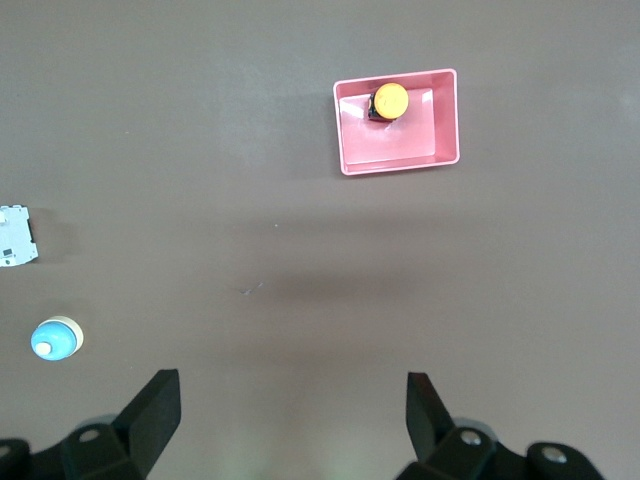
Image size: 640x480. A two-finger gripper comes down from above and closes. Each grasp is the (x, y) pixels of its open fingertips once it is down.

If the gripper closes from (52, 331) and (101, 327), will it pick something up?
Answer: No

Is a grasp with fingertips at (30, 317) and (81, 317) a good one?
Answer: No

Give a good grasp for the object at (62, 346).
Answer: [[57, 313], [72, 358]]

